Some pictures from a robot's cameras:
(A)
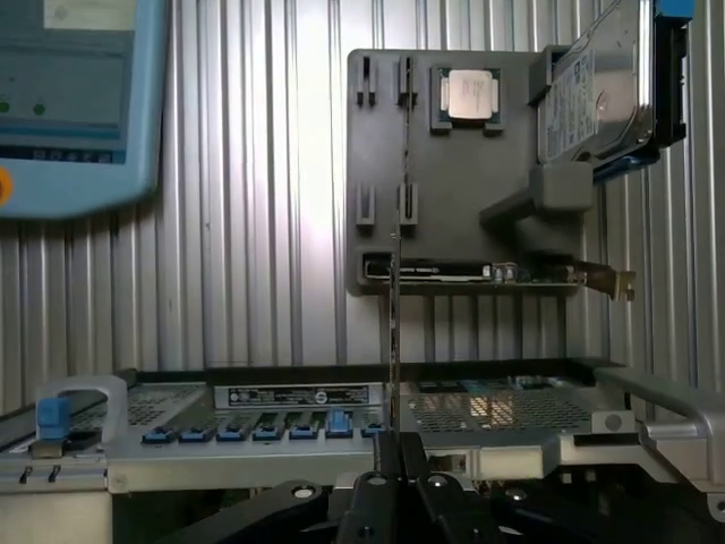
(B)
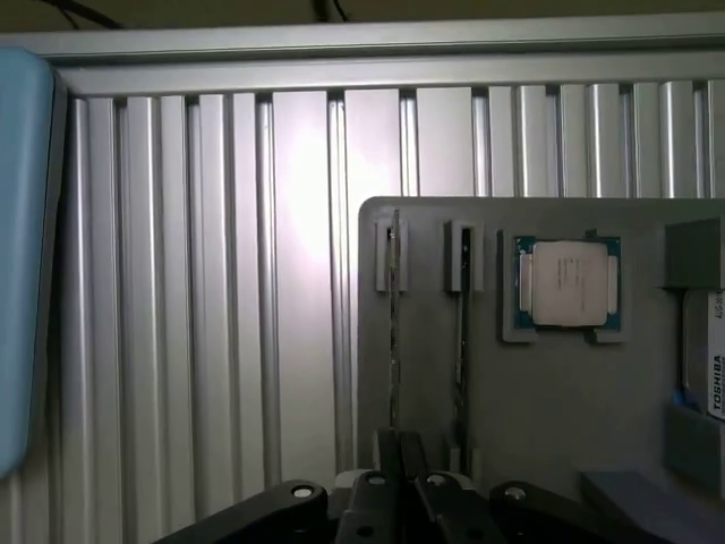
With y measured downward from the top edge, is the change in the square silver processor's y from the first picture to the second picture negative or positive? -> Positive.
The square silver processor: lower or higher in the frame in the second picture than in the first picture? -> Lower.
